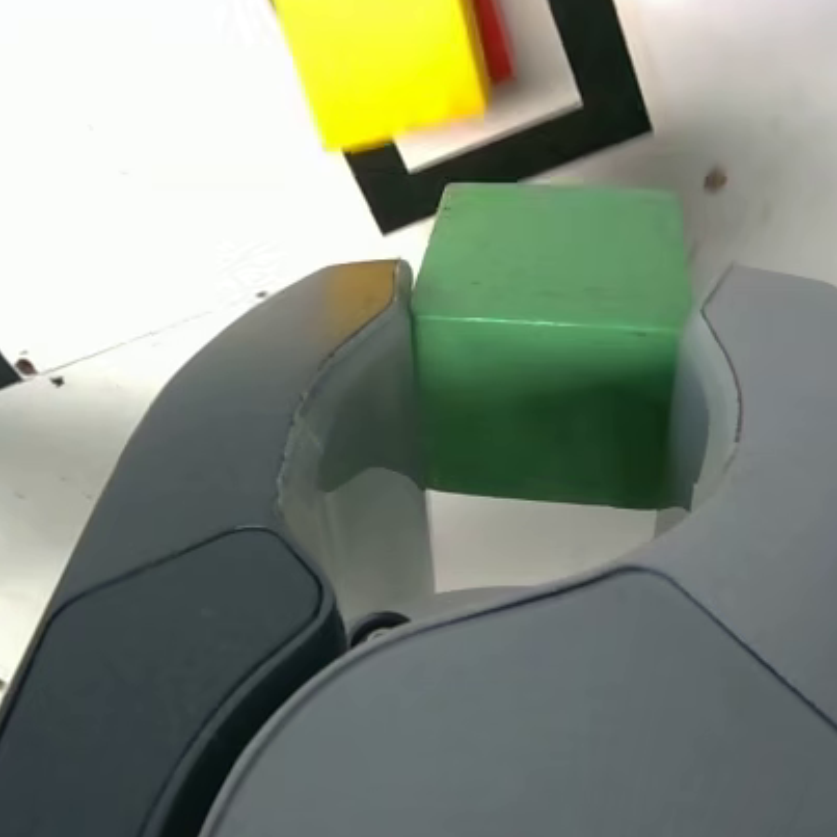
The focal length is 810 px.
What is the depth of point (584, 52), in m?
0.252
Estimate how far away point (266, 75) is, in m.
0.266
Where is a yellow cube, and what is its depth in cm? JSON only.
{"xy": [379, 21], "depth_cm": 17.8}
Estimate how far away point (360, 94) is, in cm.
18.7
